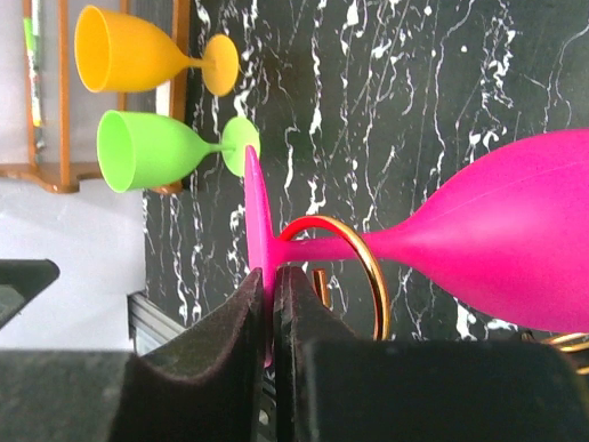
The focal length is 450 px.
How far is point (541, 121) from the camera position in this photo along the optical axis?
33.3 centimetres

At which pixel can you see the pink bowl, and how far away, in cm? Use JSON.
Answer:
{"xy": [555, 233], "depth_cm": 14.1}

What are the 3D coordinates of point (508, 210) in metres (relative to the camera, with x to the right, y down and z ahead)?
(0.070, -0.003, 0.146)

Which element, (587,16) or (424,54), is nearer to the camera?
(587,16)

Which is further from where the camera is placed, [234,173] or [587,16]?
[234,173]

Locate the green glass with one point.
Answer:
(151, 151)

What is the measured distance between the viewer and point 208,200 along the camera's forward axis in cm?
64.2

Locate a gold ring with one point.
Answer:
(374, 280)

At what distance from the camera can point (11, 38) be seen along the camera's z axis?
0.619 metres

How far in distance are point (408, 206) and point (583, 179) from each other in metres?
0.280

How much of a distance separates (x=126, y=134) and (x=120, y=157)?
26 mm

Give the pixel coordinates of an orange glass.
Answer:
[132,49]

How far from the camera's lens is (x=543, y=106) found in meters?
0.331

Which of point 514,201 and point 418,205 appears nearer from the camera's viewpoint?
point 514,201

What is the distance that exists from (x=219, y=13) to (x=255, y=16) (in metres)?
0.068

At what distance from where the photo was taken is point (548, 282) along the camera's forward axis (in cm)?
14.2

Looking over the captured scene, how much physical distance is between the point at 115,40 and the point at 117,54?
0.013m

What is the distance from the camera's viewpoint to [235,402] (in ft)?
0.273

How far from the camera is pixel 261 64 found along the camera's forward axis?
526mm

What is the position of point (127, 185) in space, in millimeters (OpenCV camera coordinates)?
(-172, -36, 462)

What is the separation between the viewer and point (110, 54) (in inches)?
17.28
